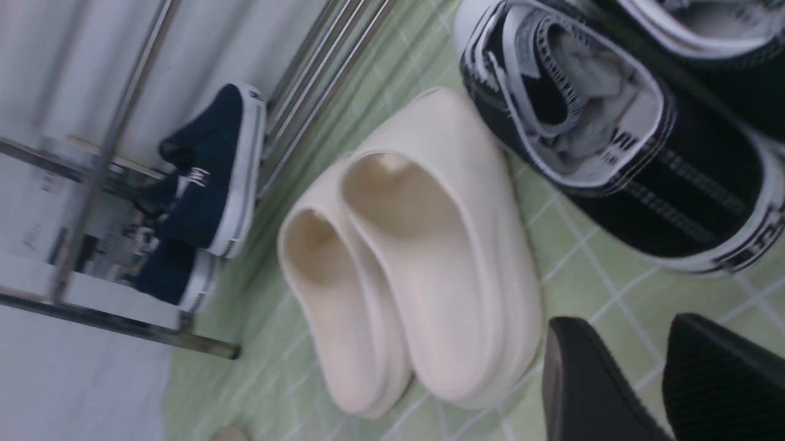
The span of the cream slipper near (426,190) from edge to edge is 99 mm.
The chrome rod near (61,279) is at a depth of 655 mm.
